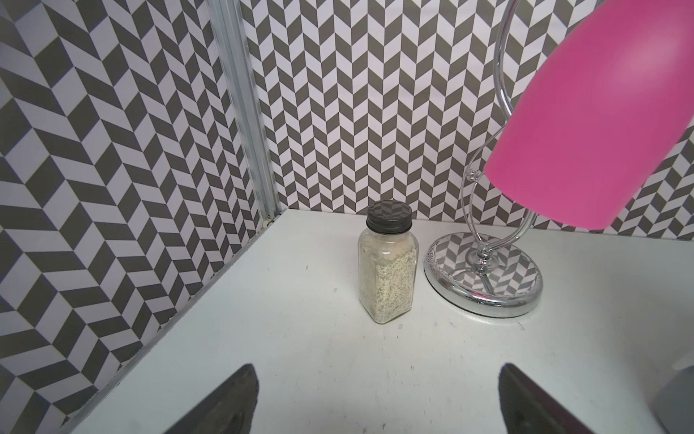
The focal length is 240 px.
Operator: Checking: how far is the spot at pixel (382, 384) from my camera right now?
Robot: From the viewpoint of this photo, the spot at pixel (382, 384) is 21.6 cm away.
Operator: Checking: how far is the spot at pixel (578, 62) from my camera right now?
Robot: From the viewpoint of this photo, the spot at pixel (578, 62) is 13.4 cm away.
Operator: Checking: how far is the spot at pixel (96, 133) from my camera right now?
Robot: From the viewpoint of this photo, the spot at pixel (96, 133) is 23.5 cm away.
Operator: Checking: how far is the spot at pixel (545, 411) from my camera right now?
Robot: From the viewpoint of this photo, the spot at pixel (545, 411) is 6.7 cm away.
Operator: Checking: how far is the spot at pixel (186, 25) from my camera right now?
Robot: From the viewpoint of this photo, the spot at pixel (186, 25) is 32.2 cm away.
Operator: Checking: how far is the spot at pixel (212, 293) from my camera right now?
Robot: From the viewpoint of this photo, the spot at pixel (212, 293) is 31.3 cm away.
